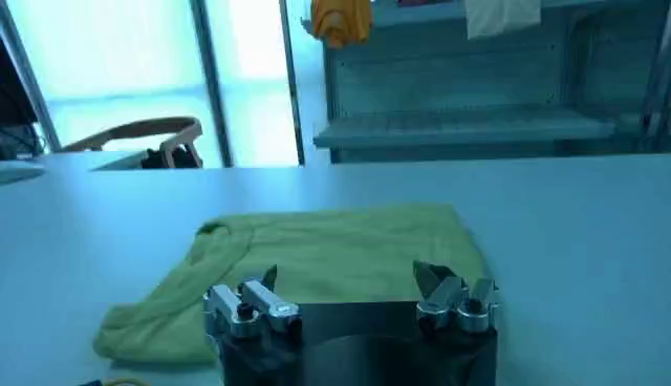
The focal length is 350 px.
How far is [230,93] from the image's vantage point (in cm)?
183.7

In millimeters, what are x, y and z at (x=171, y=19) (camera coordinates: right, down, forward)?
(-852, -911, 1740)

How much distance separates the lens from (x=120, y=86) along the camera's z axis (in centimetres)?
195.8

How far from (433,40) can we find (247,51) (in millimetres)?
922

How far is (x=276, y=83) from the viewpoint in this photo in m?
1.747

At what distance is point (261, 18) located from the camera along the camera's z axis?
1.629 m

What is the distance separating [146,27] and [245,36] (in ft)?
1.855

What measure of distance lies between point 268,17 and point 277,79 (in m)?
0.278

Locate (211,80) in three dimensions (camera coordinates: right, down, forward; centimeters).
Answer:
(-67.3, -62.6, 181.2)

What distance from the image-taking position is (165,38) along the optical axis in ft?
5.867

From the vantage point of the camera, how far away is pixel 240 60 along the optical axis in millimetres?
1745

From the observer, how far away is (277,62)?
66.99 inches

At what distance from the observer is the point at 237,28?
1.680 m

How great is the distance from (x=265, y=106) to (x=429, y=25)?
0.916m

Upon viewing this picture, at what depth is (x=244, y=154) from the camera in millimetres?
1971

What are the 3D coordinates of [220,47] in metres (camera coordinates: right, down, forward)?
(-0.600, -0.766, 1.741)
